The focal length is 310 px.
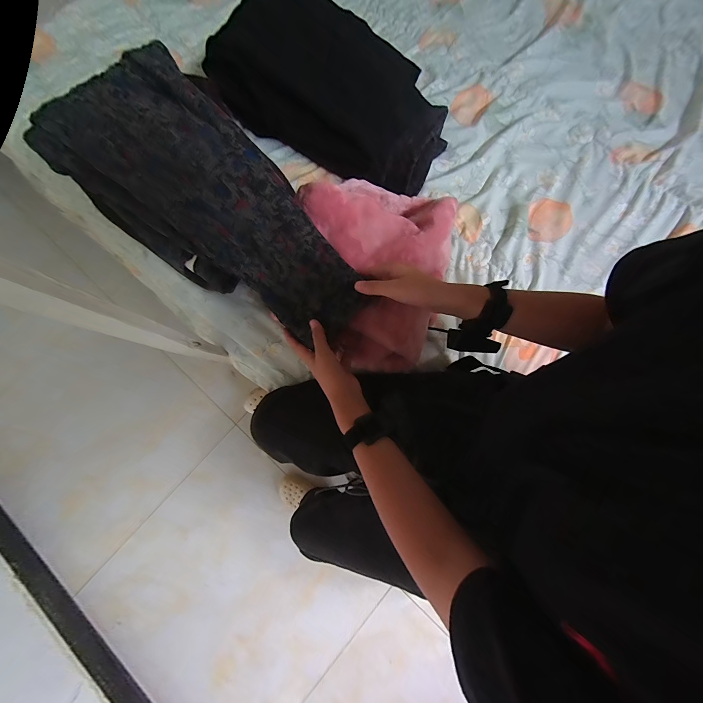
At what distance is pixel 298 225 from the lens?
0.438 meters

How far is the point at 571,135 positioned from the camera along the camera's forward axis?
26.34 inches

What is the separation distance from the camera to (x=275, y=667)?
1003mm

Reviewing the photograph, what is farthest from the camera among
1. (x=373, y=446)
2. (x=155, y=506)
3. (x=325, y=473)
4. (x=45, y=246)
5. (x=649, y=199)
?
(x=45, y=246)

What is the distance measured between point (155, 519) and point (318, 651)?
713 mm

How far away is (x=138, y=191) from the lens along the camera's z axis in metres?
0.440

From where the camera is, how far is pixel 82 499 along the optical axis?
112.8 centimetres

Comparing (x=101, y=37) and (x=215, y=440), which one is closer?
(x=101, y=37)

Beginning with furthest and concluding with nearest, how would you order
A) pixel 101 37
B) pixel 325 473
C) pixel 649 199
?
pixel 101 37, pixel 649 199, pixel 325 473

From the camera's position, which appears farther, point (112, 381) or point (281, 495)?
point (112, 381)

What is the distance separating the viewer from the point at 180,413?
1189mm

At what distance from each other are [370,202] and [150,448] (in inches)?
47.99

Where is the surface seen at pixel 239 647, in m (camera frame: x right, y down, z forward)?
(-0.371, 0.982, 1.015)

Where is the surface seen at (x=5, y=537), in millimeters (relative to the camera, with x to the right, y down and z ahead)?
(-1197, 644, 1059)

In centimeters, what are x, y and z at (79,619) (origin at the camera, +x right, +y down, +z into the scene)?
(-88.6, 87.3, 99.6)

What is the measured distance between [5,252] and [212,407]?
3.610 feet

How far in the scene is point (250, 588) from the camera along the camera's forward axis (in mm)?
1052

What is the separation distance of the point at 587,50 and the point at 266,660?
1.930 metres

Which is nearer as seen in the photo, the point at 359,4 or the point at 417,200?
the point at 417,200

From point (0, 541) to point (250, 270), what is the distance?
1.433 meters

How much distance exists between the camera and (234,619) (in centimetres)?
103.5

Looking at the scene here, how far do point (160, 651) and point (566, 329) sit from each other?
1.507 m

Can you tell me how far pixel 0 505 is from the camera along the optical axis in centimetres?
109.6
